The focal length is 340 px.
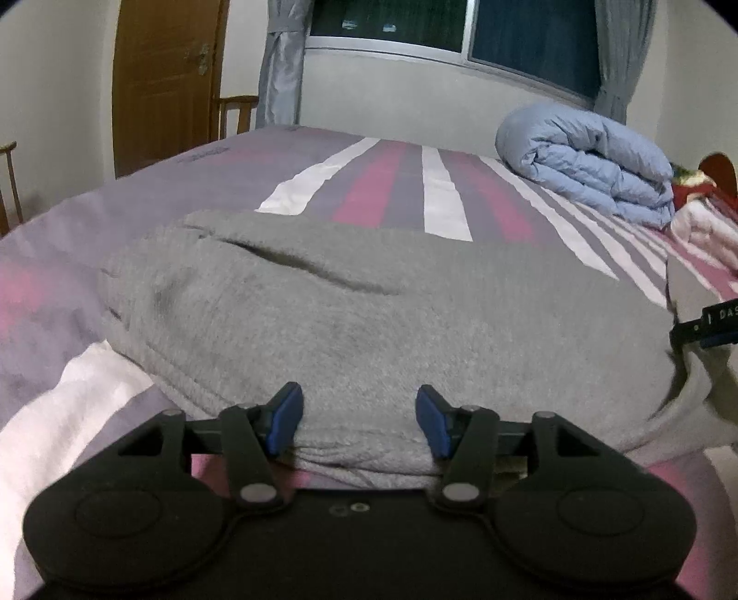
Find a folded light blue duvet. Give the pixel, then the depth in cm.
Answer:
(586, 162), 69.7 cm

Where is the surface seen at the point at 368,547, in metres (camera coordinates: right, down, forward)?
(0.001, 0.038, 0.046)

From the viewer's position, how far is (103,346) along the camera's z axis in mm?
166

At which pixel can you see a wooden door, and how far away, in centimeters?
(166, 79), 133.3 centimeters

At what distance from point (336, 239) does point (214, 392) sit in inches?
5.40

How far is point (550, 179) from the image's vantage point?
0.73 meters

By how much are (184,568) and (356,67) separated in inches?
71.27

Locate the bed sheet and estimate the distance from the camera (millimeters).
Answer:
[397, 185], 507 millimeters

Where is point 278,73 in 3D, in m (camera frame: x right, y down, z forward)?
(-0.381, -1.114, 1.273)

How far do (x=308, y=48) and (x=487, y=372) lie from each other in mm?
1810

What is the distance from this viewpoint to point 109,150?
155.0 cm

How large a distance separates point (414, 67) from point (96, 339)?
1.74 metres

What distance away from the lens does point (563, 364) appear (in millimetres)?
173

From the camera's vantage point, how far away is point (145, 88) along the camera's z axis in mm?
1354

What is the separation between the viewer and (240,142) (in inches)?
29.55

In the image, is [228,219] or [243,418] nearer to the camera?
[243,418]

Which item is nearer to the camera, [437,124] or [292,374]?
[292,374]

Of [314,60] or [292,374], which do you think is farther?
[314,60]

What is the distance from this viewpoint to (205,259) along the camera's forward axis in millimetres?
180

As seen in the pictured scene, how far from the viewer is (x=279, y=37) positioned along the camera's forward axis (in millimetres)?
1177
